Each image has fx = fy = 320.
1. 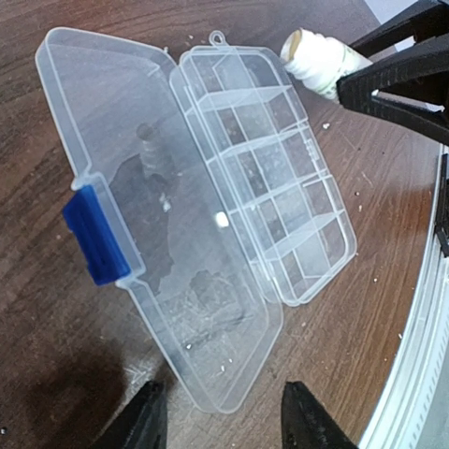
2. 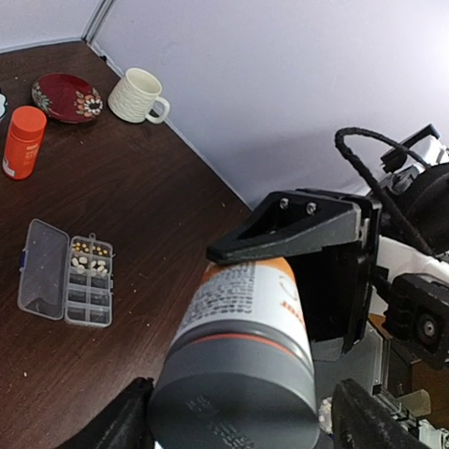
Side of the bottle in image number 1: right.
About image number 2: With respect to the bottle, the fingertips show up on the right side of the frame.
